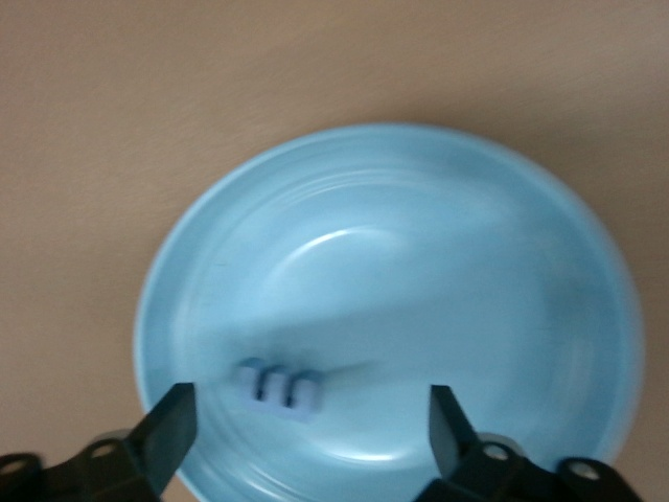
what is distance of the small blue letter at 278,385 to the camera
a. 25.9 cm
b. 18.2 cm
b
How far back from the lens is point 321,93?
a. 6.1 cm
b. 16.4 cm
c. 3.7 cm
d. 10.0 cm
b
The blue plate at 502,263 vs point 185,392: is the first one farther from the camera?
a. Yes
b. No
a
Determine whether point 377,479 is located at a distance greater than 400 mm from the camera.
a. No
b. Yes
a
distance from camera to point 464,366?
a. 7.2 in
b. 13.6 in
a
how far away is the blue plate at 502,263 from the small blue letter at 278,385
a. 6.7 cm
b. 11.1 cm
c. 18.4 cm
b
